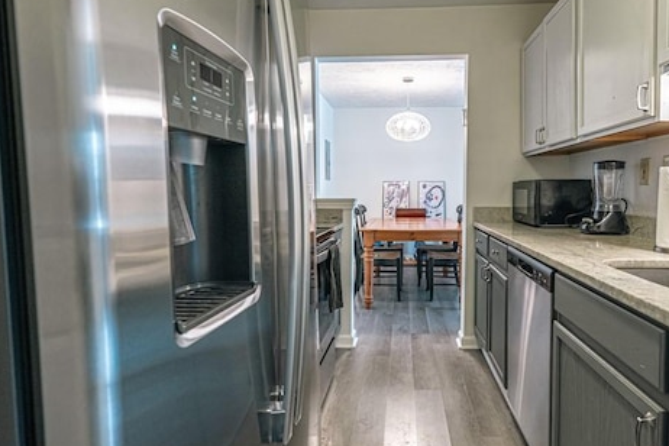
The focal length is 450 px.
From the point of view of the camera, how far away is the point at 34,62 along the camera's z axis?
15.6 inches

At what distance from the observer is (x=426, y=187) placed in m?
7.04

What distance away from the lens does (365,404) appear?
95.1 inches

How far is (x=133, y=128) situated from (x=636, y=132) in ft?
6.52

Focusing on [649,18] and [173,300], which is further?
[649,18]

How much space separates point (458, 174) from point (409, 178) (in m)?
0.79

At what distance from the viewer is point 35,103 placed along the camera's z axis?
40 centimetres

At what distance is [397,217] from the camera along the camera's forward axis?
6160mm

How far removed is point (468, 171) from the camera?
3.15m

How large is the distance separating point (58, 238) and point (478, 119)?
10.1 ft

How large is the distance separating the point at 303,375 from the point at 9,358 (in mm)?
777

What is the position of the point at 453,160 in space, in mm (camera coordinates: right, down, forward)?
(1921, -1006, 6980)

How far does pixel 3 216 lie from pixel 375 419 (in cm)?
215

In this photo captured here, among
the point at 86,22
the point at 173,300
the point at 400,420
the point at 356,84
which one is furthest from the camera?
the point at 356,84

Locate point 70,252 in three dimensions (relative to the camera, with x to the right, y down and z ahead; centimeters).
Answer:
(-23, 3, 42)

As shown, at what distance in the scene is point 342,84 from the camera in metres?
5.56

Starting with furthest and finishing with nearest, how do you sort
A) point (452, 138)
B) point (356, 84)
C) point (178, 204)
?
point (452, 138)
point (356, 84)
point (178, 204)

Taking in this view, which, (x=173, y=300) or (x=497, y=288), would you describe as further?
(x=497, y=288)

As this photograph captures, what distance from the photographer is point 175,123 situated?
1.92 ft

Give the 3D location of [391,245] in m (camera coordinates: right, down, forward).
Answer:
(0.74, 0.28, 5.64)

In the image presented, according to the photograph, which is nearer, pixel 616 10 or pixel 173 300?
pixel 173 300

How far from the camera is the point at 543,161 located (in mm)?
3071

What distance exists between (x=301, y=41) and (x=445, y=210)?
6.15 metres
